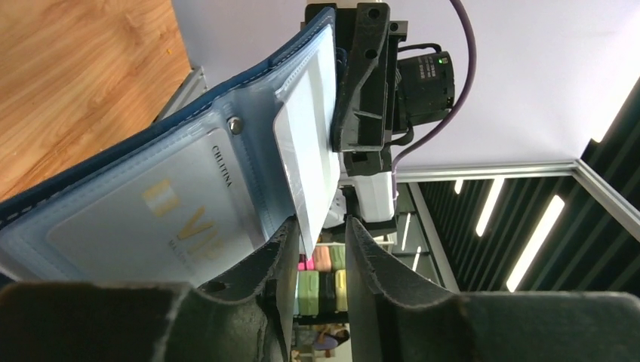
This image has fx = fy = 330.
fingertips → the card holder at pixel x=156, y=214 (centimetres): 7
